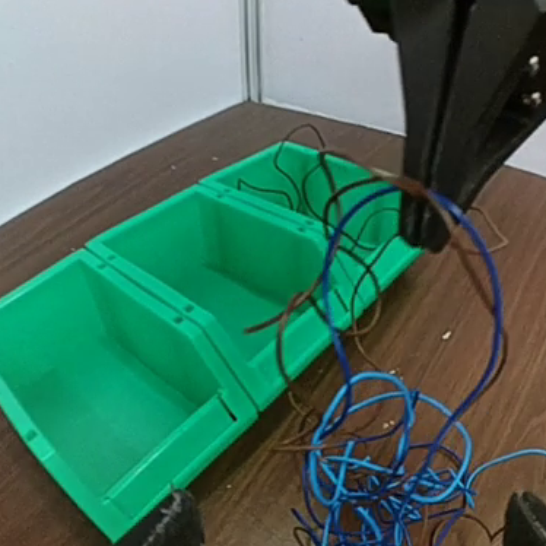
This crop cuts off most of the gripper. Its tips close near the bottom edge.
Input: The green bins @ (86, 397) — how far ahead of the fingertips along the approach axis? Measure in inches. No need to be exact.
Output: 7in
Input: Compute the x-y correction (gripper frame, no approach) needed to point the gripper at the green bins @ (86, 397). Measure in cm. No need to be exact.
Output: left by 19cm, then down by 13cm
